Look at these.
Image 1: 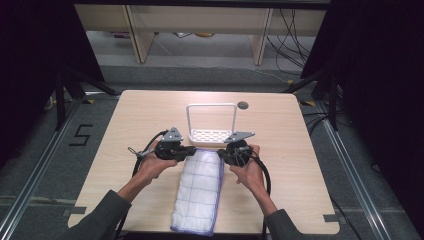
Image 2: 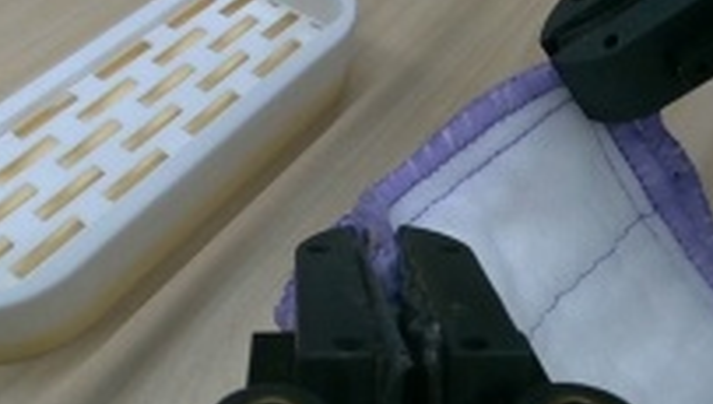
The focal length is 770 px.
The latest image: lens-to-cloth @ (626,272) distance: 15.9 cm
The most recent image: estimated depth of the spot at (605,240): 16.1 cm
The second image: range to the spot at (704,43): 14.6 cm
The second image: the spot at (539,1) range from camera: 29.8 cm
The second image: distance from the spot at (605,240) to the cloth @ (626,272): 0.8 cm
